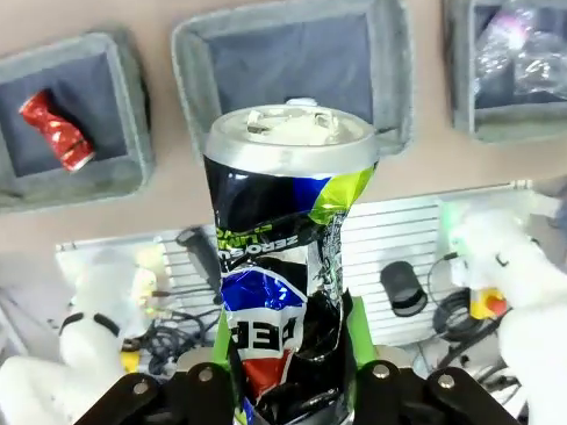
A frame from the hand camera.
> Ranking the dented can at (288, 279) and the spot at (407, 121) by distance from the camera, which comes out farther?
It's the spot at (407, 121).
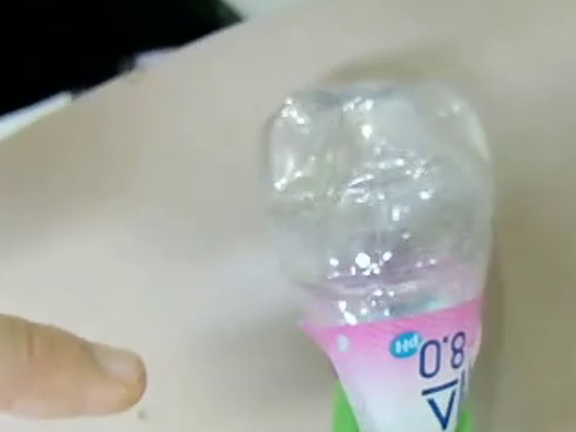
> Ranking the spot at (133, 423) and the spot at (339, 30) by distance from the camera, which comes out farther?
It's the spot at (133, 423).
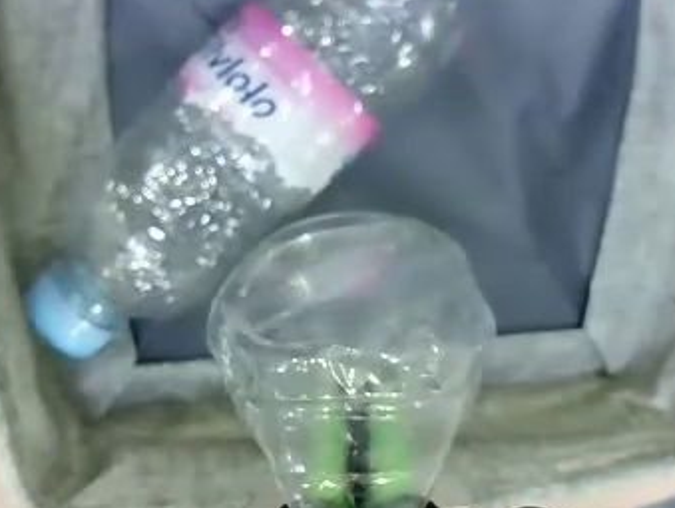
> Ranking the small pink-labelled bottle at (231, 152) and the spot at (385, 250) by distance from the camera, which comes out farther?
It's the small pink-labelled bottle at (231, 152).
